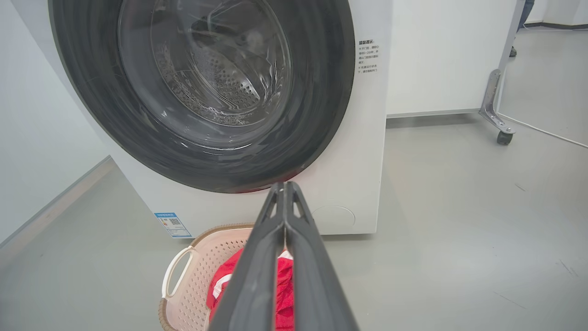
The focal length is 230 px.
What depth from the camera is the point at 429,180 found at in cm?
71.5

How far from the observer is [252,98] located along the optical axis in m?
0.438

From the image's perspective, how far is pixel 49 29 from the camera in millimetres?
345

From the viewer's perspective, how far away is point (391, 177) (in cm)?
75.6

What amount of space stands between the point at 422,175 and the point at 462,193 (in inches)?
5.00

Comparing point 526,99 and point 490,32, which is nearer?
point 490,32

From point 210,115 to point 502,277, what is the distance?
68.4 centimetres

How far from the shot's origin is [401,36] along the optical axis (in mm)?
753

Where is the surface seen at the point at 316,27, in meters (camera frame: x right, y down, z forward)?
(0.031, -0.218, 0.311)

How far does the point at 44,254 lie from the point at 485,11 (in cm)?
172.4

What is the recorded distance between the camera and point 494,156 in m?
0.745

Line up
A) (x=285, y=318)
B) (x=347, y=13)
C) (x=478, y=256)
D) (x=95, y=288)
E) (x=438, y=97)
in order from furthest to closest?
(x=438, y=97) > (x=95, y=288) > (x=478, y=256) > (x=285, y=318) > (x=347, y=13)

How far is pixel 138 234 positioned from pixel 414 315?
85.2 centimetres

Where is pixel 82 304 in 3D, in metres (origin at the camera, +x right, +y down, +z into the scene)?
(-0.573, 0.328, 0.583)

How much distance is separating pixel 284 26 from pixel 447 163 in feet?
2.319

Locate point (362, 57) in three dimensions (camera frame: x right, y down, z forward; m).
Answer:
(0.104, -0.191, 0.338)

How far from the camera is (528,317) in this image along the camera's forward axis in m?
0.378

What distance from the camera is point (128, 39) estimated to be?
36.5cm

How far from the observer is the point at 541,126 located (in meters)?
0.816

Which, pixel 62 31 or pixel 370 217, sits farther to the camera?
pixel 370 217

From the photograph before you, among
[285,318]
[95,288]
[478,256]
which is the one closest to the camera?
[285,318]

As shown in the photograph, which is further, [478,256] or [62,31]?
[478,256]

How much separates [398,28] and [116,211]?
4.161 feet
